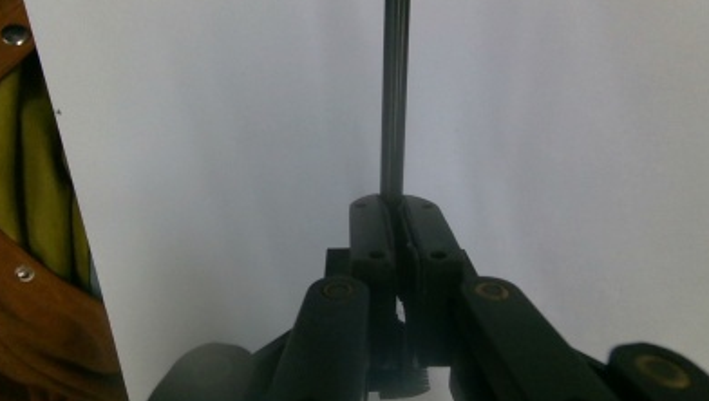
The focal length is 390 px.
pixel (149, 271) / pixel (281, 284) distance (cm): 6
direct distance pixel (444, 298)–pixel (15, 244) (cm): 27
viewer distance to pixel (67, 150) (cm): 18
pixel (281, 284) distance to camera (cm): 18
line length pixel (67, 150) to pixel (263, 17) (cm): 11
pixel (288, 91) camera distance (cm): 17
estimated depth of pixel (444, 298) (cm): 8
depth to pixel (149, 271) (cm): 19
